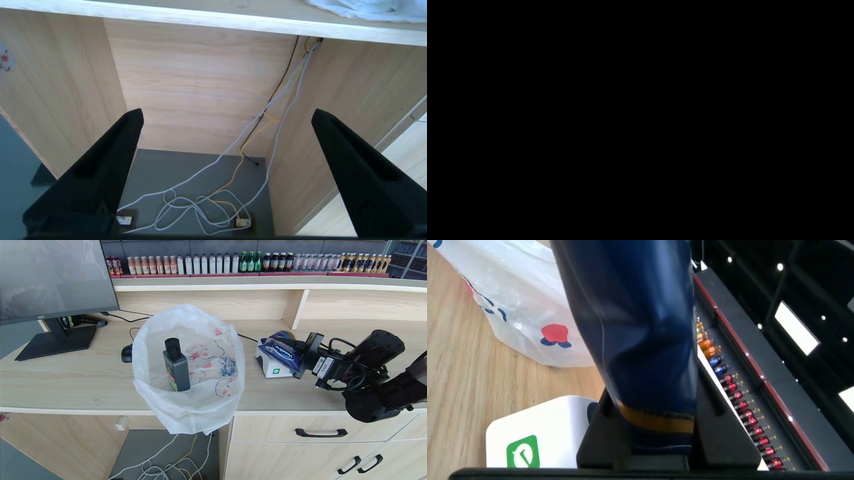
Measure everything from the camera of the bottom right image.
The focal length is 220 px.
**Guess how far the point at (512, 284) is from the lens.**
13.6 centimetres

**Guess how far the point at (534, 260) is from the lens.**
13.6 centimetres

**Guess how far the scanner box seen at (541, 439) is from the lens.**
11.5 centimetres

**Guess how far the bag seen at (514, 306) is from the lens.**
15.0 centimetres

